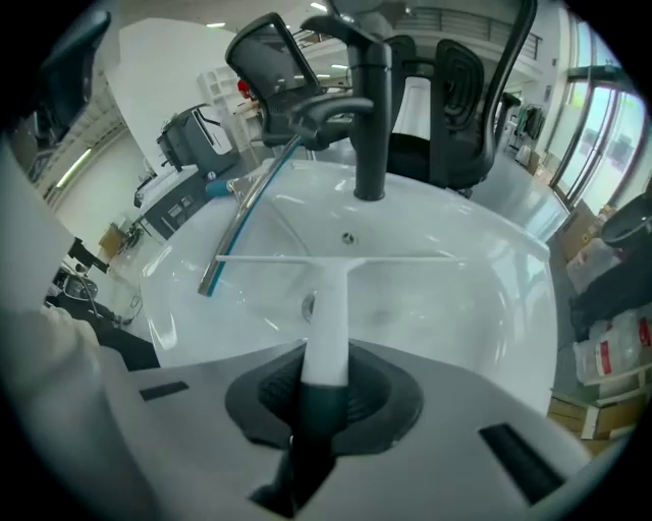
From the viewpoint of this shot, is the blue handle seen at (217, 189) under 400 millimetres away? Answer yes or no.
Yes.
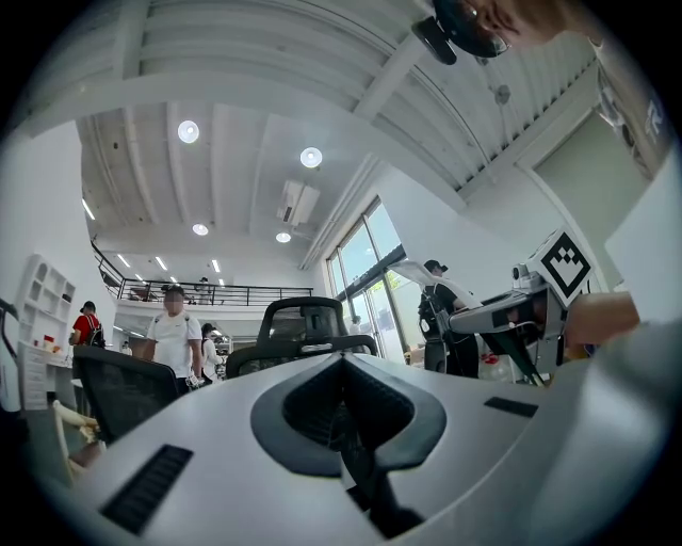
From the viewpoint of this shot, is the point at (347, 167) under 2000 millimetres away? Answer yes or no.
No.
